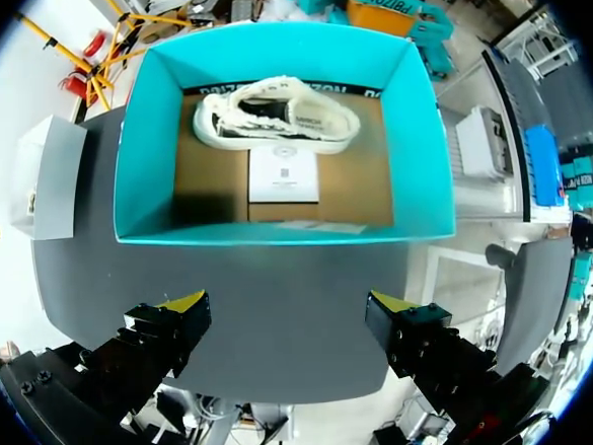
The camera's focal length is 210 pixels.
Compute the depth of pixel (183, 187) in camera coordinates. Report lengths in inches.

about 13.3 inches

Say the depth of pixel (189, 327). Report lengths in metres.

about 0.082 metres

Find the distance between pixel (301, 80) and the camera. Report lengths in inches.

about 12.3 inches

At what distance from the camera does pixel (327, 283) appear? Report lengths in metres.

about 0.354 metres

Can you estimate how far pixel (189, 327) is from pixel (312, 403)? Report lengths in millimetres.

about 468 millimetres

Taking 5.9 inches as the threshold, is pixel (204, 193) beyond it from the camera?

yes

